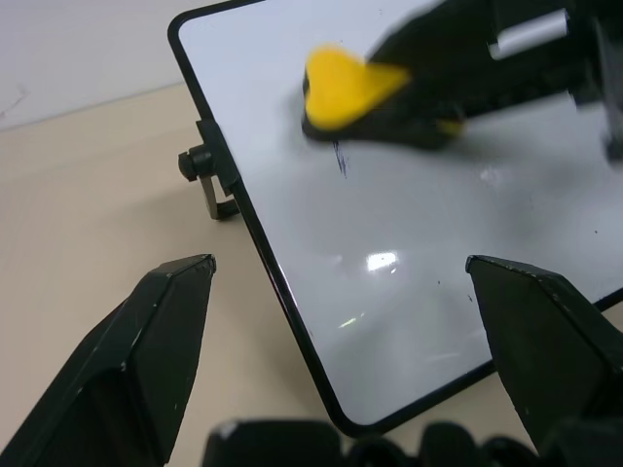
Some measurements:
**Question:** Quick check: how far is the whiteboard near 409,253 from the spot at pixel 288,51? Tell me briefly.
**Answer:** About 11.1 centimetres.

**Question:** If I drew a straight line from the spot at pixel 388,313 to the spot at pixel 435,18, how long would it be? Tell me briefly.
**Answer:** It's about 10.7 centimetres.

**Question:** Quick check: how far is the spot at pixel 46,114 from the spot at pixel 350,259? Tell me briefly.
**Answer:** It's about 34.3 centimetres.

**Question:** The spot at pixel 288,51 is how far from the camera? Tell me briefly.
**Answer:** 18.2 centimetres from the camera.

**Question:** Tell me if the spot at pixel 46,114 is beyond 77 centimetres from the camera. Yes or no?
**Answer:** No.

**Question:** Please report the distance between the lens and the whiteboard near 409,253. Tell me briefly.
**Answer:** About 15.7 centimetres from the camera.

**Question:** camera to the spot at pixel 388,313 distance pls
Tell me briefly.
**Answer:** About 14.8 centimetres.

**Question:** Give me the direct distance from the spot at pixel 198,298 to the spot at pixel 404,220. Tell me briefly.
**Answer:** Best guess: 9.9 centimetres.

